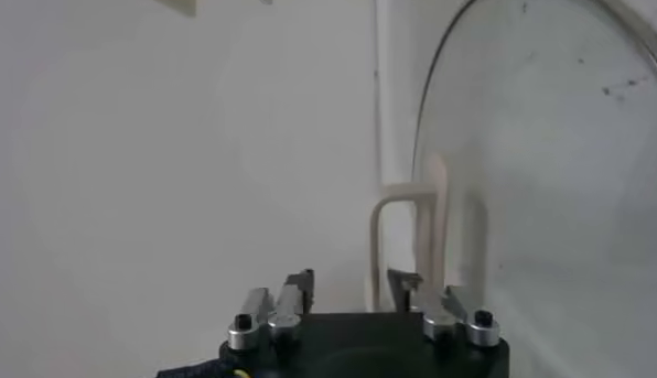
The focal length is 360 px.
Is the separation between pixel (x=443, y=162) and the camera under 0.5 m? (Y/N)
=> Y
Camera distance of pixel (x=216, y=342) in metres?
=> The camera is 0.65 m from pixel (x=216, y=342).
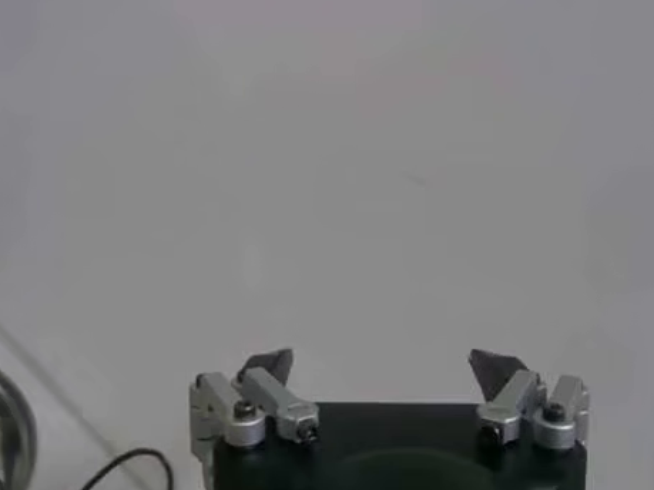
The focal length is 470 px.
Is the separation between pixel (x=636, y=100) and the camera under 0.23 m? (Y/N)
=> N
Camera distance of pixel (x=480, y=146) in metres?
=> The camera is 0.35 m from pixel (x=480, y=146).
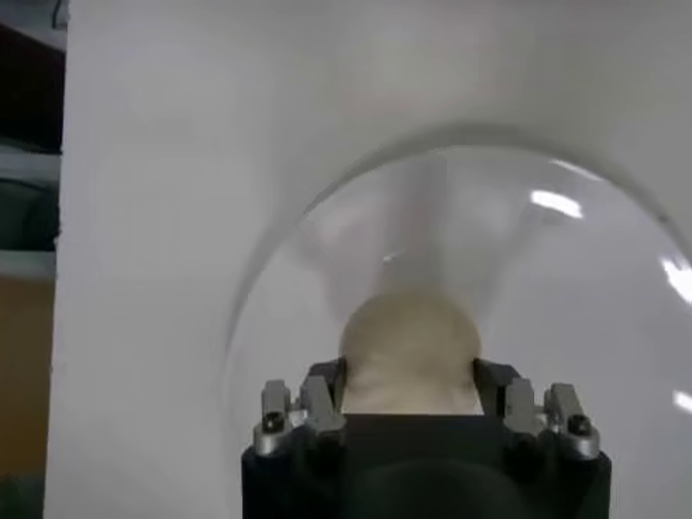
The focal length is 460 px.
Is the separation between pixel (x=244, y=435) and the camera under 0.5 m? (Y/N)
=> Y
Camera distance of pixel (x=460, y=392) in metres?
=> The camera is 0.22 m from pixel (x=460, y=392).
